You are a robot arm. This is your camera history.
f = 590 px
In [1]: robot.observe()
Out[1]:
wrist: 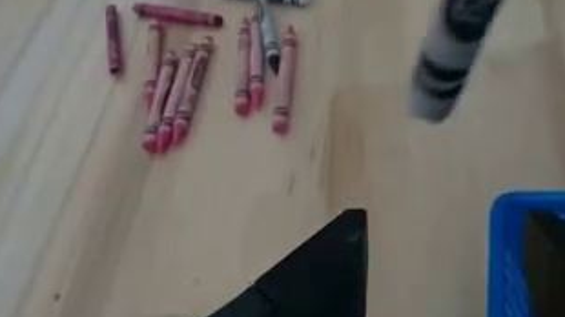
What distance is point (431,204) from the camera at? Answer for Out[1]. About 293 mm.
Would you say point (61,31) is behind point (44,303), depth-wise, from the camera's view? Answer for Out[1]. Yep.
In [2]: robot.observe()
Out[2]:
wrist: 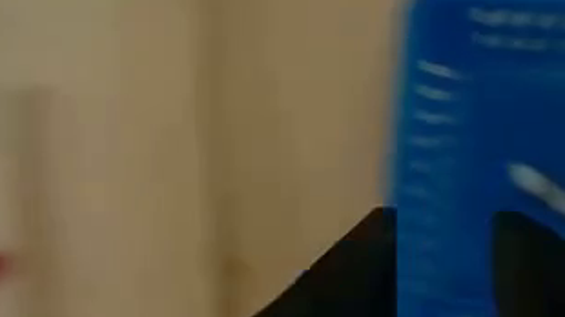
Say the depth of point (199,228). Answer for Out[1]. About 336 mm.
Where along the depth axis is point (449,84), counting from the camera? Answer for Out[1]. About 86 mm.
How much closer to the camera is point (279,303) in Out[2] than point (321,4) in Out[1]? 349 mm.
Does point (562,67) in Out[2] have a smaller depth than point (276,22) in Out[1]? Yep.
